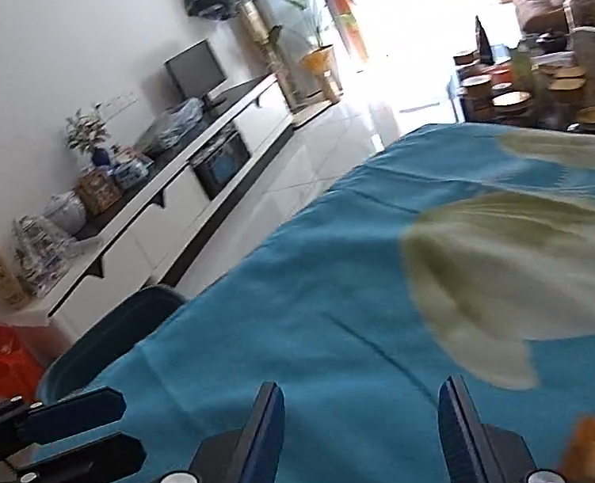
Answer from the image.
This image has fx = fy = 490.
Operator: How far away does point <455, 211> sit from the point where this was shot? Roughly is fine. Reply in plain English.
Robot: Its depth is about 0.3 meters.
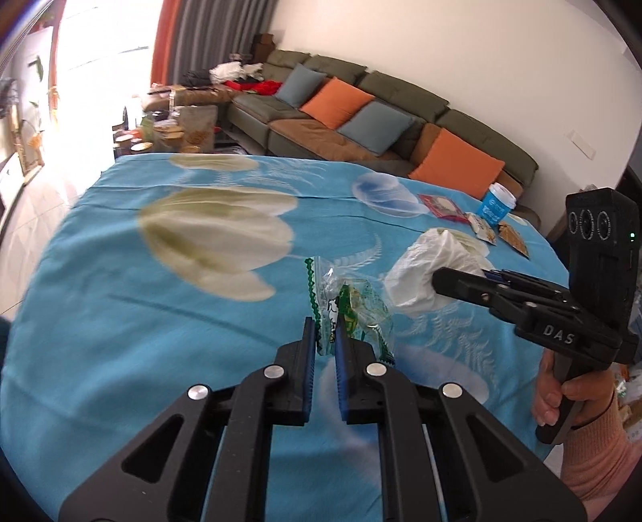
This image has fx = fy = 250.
Operator: How far away does point <412, 204> sit from the point where this was shot? Roughly is fine. Reply in plain English.
Robot: Its depth is about 0.3 meters.
